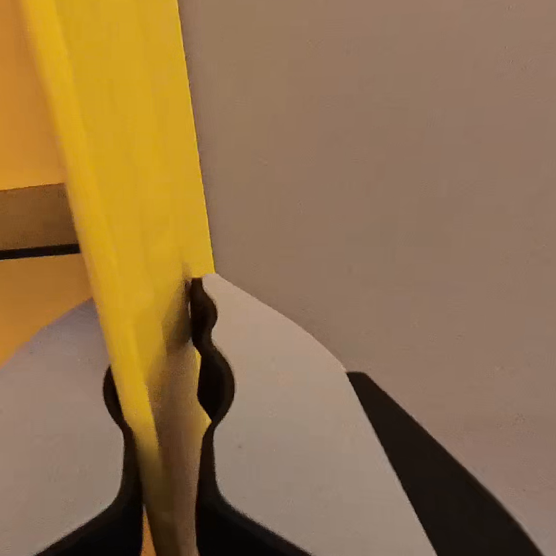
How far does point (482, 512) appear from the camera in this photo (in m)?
0.076

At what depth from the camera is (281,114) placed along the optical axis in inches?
6.36

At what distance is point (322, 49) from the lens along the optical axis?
0.154 meters

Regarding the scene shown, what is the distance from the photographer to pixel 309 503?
7.3 cm

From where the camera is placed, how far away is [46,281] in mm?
179

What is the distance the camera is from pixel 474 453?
195mm

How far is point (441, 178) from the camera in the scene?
0.537 ft

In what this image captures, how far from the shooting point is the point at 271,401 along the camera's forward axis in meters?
0.090
